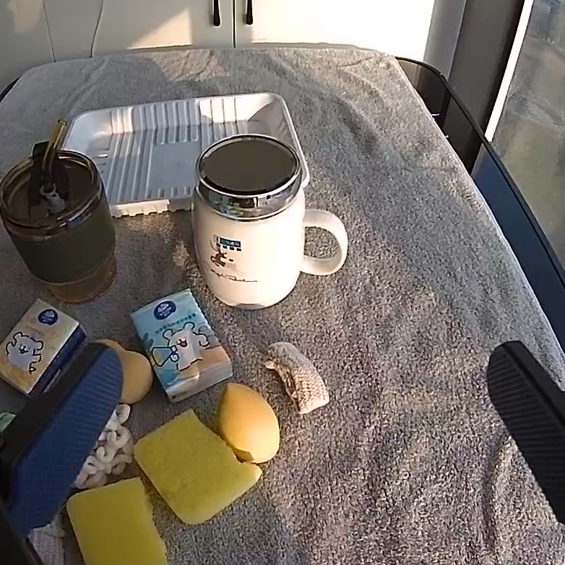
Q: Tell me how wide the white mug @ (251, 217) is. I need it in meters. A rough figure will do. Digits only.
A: 0.09
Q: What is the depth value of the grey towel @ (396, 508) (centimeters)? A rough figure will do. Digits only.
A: 25
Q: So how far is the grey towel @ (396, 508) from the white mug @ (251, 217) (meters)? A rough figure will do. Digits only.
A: 0.22
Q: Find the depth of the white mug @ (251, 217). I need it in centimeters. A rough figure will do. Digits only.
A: 30
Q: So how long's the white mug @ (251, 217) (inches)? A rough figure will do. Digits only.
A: 5
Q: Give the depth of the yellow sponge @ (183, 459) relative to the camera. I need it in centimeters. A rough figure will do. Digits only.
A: 25
